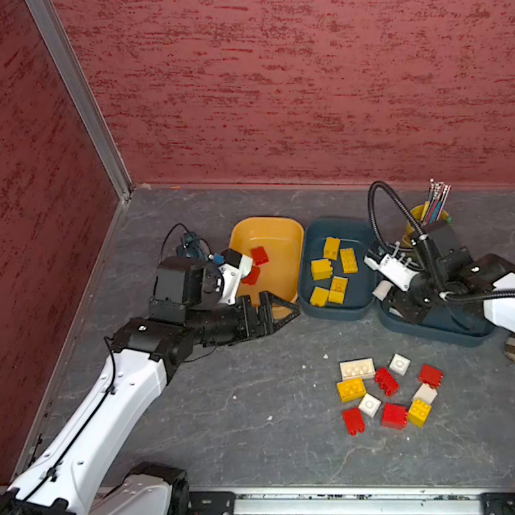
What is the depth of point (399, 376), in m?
0.91
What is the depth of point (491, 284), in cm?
59.8
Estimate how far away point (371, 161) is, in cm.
122.0
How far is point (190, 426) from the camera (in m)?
0.85
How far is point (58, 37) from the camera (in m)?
0.94
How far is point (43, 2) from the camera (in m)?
0.88
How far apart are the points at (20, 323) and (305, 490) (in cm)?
59.9
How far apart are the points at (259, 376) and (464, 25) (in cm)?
81.1
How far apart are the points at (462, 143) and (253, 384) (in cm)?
75.6
